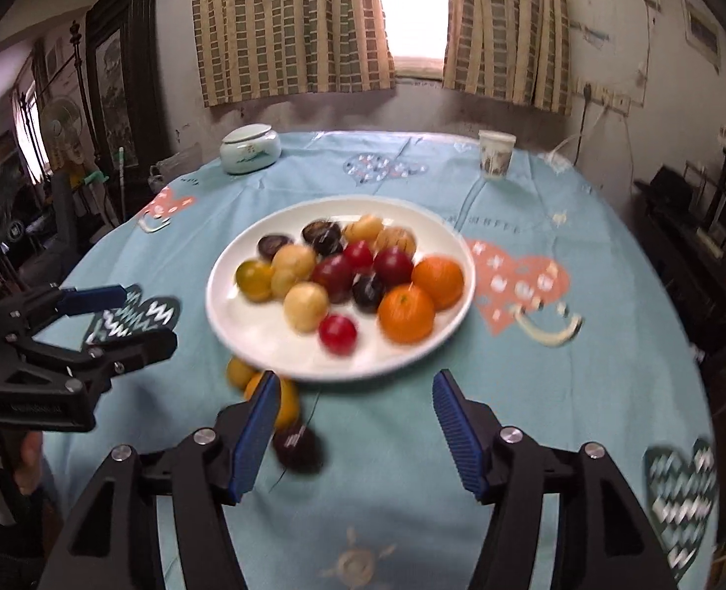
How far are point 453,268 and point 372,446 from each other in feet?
0.501

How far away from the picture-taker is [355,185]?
484 millimetres

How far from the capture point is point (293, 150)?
0.635 metres

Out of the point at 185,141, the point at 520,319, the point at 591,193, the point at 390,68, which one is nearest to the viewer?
the point at 520,319

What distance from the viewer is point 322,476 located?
0.564ft

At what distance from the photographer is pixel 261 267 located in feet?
0.890

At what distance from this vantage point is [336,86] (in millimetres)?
918

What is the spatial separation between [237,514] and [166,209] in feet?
1.737

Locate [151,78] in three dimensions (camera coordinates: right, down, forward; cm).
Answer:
(-109.3, -113.4, 97.8)

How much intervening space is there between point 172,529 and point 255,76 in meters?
1.418

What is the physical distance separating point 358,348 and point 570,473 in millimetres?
193

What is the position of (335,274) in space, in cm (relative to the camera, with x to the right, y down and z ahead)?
(-2.4, -1.8, 26.1)

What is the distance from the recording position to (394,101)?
1009 millimetres

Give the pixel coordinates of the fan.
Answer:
[61, 119]

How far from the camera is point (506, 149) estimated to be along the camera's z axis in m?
0.453

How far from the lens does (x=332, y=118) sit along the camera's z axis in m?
1.120

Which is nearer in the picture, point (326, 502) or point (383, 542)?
point (383, 542)

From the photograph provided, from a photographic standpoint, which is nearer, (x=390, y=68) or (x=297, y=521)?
(x=297, y=521)
